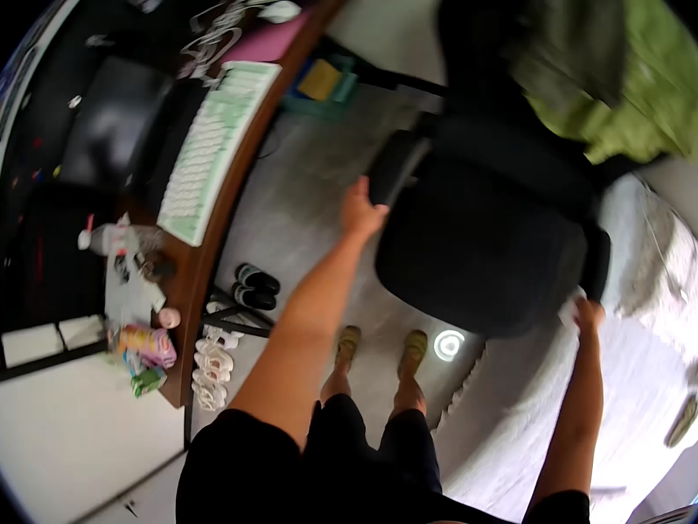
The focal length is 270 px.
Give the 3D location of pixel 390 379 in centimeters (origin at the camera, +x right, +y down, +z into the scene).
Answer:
(20.7, 59.6, 125.6)

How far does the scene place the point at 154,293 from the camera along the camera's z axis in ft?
1.760

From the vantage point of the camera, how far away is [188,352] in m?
0.537

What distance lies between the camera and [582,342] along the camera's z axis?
1.117 feet

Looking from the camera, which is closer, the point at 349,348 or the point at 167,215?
the point at 167,215

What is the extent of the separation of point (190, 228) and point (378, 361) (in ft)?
3.618

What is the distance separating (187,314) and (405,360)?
2.853ft

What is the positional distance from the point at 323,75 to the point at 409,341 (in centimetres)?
121.5

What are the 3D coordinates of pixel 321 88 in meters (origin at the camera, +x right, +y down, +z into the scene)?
(-0.127, -0.754, 0.984)

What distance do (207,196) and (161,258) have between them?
0.197m

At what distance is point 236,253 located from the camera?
4.260ft

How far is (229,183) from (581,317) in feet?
2.465

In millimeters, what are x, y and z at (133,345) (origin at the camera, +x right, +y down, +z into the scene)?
(-619, 230, 549)

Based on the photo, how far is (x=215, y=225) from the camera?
49.0cm

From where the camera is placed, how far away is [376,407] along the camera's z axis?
126.7 centimetres

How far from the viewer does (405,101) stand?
1.261 m

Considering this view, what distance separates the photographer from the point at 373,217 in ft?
1.622

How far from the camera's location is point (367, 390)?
127.5cm

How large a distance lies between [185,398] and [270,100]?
76.7 centimetres
